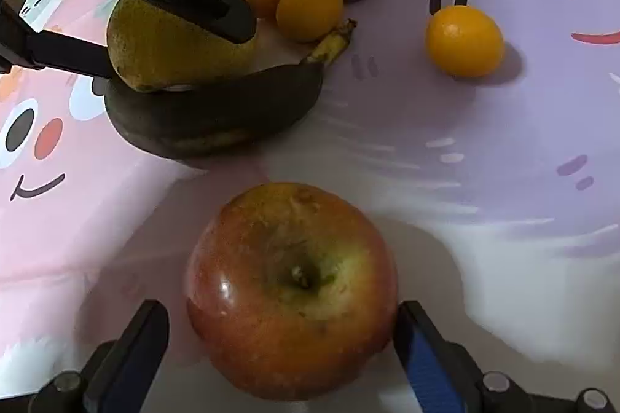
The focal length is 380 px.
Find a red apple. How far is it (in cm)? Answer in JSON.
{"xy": [292, 289], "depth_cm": 9.1}
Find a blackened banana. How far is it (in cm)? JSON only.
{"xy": [212, 114], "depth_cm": 15.2}
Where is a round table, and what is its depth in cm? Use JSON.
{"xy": [586, 335], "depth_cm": 10.0}
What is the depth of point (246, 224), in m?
0.097
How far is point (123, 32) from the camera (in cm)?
13.9
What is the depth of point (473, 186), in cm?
13.4
